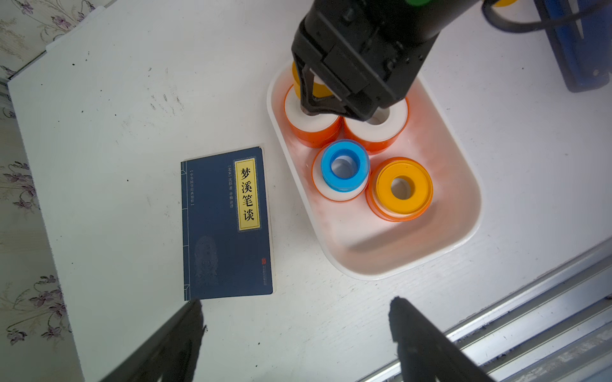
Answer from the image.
Operator: what's the forward distance to the blue roll located at (x=345, y=166) from the fingertips along the gripper's pointing direction
Give it in centimeters.
Robot: 17.8 centimetres
Operator: Within 3.5 centimetres, is the end effector aimed at the blue roll located at (x=345, y=166)?
Robot: no
Operator: Sideways adjustment for the box located at (x=381, y=241)? Give it in centimeters.
Robot: right by 9.8 centimetres
Operator: Looking down the gripper's axis, how far ahead of the tips is the box located at (x=381, y=241)? Give it in centimeters.
Robot: 14.7 centimetres
